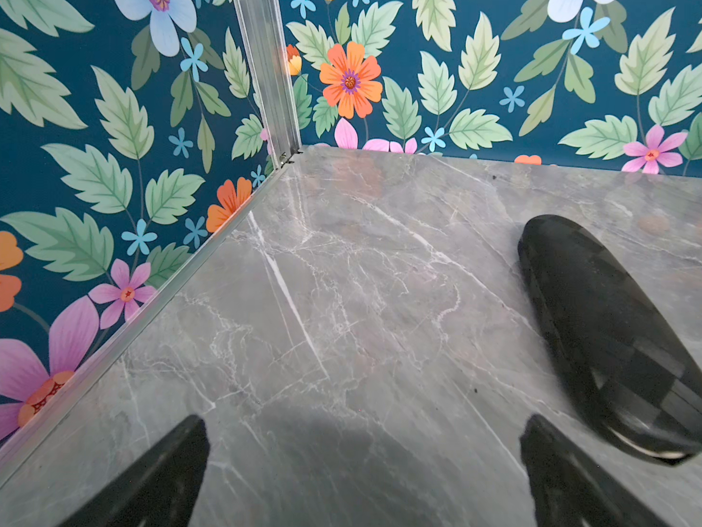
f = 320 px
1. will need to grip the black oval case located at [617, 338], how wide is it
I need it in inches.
Roughly 2.5 in.
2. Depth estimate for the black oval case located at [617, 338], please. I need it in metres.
Roughly 0.171 m.
